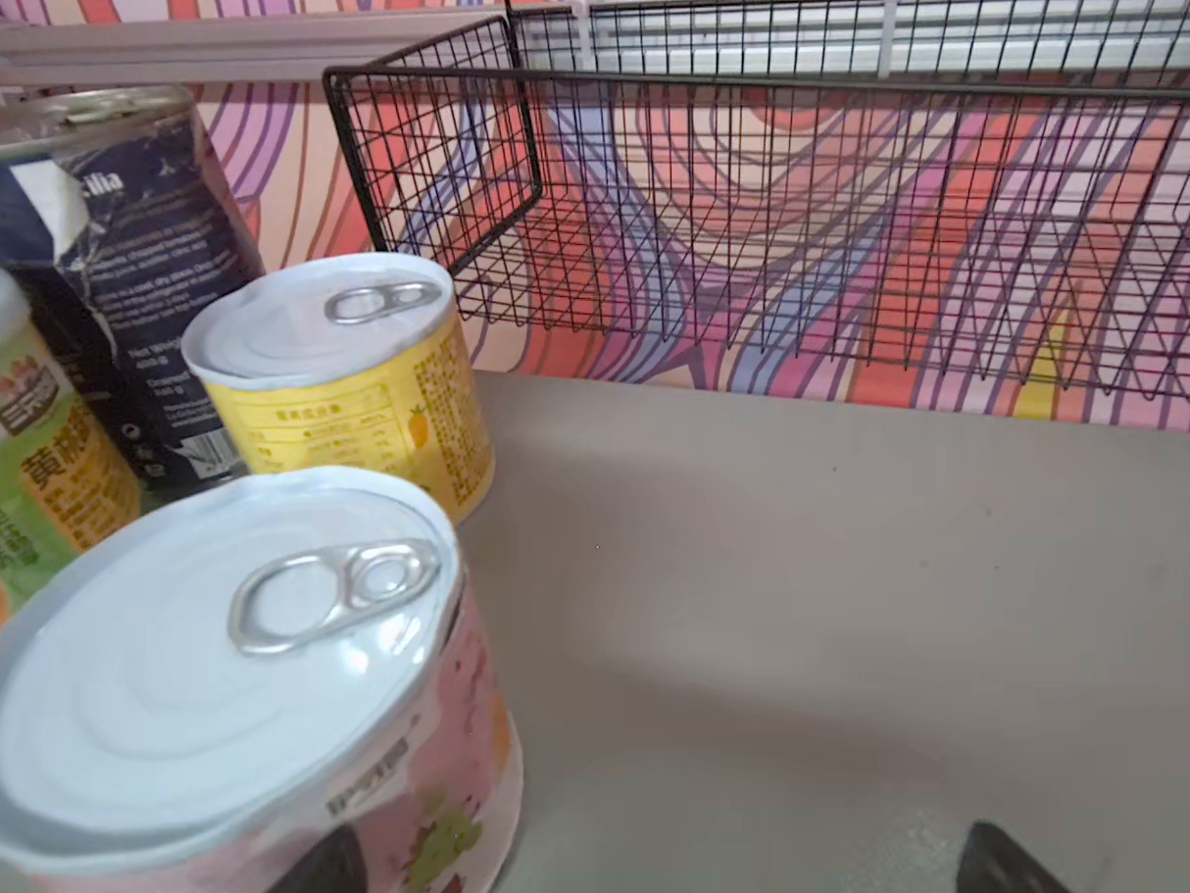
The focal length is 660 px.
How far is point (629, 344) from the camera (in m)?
0.491
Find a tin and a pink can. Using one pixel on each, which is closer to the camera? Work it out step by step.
Tin: at (332, 363), depth ≈ 17.4 cm
Pink can: at (234, 690), depth ≈ 10.0 cm
Compare the depths: 10.0 < 17.4
Closer to the camera: pink can
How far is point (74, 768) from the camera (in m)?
0.093
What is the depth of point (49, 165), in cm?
17.3
